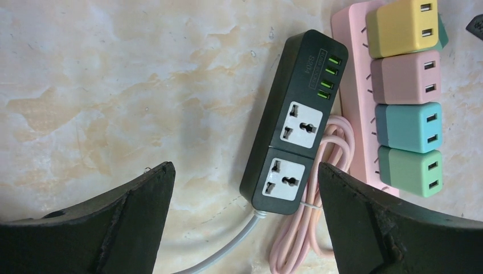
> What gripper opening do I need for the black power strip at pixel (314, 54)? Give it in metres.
approximately 0.056 m
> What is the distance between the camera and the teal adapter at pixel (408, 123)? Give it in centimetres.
approximately 20.7 cm
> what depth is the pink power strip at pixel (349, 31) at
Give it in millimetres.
approximately 216 mm
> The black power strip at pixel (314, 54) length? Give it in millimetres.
approximately 156 mm
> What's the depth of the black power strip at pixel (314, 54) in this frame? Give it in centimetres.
approximately 20.4 cm
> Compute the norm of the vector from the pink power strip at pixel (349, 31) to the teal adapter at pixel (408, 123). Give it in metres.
approximately 0.094 m
